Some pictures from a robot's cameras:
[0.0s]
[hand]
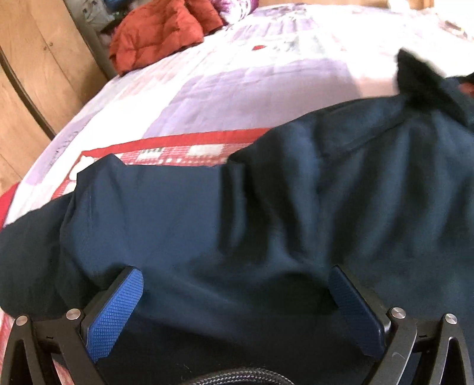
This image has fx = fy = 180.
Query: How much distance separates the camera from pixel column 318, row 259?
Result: 95 mm
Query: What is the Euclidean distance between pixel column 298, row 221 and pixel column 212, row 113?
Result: 141 mm
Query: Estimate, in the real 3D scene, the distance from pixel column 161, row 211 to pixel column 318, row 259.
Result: 102 mm
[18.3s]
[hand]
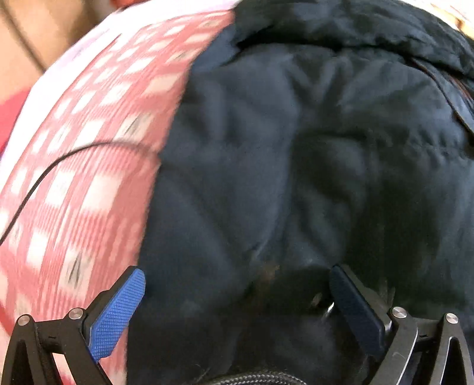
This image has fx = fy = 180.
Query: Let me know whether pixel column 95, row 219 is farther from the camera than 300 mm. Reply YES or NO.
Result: NO
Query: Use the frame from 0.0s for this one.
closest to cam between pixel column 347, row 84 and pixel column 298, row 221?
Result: Pixel column 298, row 221
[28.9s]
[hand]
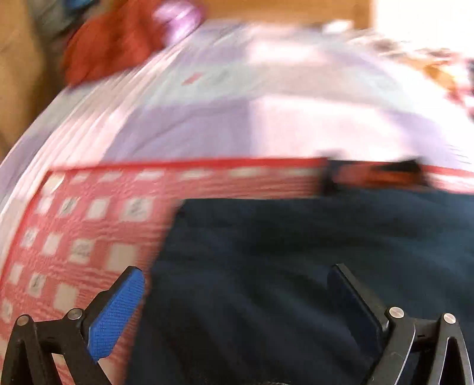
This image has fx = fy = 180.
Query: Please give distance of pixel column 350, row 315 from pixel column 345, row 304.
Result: 8 mm
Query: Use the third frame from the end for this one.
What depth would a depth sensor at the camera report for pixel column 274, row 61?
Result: 215 mm
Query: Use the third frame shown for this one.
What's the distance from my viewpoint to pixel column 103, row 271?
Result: 181 mm
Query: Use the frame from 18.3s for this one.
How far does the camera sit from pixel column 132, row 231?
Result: 114 mm
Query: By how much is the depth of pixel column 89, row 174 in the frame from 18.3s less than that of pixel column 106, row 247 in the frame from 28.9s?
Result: 61 mm
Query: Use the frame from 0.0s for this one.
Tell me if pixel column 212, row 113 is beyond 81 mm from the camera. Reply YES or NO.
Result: YES
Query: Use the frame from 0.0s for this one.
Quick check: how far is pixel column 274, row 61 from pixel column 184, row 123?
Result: 159 mm
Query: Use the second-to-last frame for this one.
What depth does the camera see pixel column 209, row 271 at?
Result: 97 mm
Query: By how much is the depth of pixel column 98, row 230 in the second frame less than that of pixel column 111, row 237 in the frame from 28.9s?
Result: 91 mm
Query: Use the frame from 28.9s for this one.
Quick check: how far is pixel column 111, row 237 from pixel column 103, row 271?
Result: 48 mm
